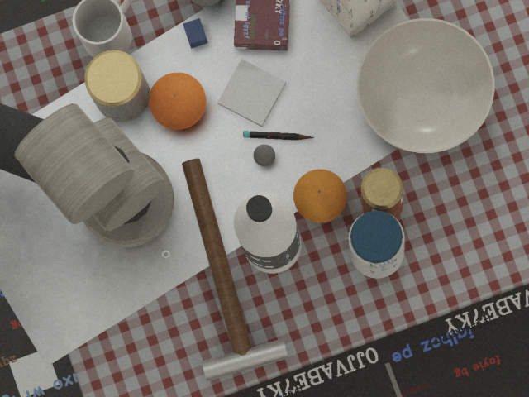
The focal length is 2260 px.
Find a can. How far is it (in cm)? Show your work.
Pixel: (117, 85)
Edges: (92, 98), (142, 73)
Size in the image = √((142 − 92)² + (98 − 73)²) = 56 px
Physical size ≈ 7.2 cm
Depth = focal length × physical size ÷ size in the image = 2260 × 7.2 ÷ 56 = 290.6 cm
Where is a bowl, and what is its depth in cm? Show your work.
Pixel: (425, 85)
Edges: (356, 85), (493, 85)
Size in the image = 493 − 356 = 137 px
Physical size ≈ 17.8 cm
Depth = focal length × physical size ÷ size in the image = 2260 × 17.8 ÷ 137 = 293.6 cm
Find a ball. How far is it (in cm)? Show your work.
Pixel: (264, 155)
Edges: (253, 155), (274, 155)
Size in the image = 274 − 253 = 21 px
Physical size ≈ 2.8 cm
Depth = focal length × physical size ÷ size in the image = 2260 × 2.8 ÷ 21 = 301.3 cm
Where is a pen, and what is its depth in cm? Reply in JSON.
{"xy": [274, 136], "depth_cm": 298.4}
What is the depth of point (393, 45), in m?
2.98
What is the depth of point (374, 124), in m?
2.94
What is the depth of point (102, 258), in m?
2.98
